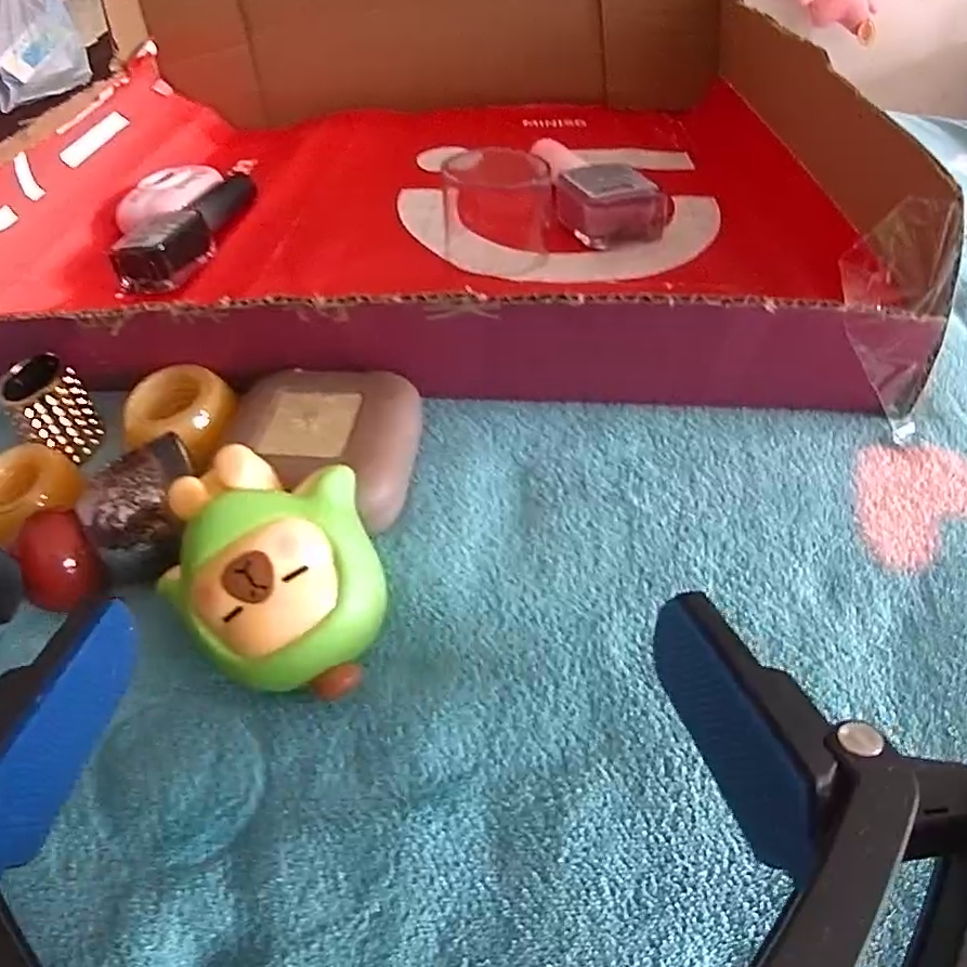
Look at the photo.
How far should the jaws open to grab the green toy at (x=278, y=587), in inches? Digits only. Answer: 1.6
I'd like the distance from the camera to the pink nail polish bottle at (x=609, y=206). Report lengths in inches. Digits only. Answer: 8.6
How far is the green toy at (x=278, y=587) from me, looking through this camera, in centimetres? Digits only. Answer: 11.4
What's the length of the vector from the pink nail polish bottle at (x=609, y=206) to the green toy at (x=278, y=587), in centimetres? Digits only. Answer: 17.8
